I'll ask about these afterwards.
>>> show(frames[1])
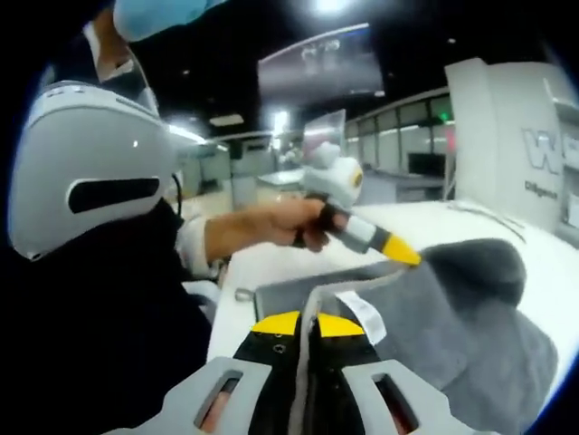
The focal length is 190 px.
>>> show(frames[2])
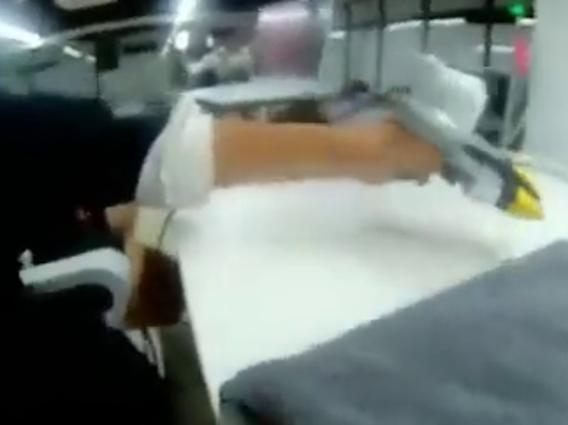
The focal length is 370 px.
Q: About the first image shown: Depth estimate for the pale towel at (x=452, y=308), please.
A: 139mm
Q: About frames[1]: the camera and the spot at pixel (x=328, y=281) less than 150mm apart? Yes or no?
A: No
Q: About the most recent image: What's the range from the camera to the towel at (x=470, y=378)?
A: 188mm
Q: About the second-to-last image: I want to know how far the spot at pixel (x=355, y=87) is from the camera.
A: 552mm
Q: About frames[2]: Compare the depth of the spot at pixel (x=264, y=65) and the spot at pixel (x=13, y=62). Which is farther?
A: The spot at pixel (x=13, y=62)
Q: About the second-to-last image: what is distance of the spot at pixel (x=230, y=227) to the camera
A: 277mm
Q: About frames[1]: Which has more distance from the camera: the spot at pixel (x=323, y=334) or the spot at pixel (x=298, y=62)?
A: The spot at pixel (x=298, y=62)
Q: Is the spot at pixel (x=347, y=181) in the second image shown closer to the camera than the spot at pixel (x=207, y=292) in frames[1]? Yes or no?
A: No
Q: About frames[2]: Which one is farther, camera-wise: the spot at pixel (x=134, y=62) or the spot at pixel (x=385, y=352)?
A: The spot at pixel (x=134, y=62)
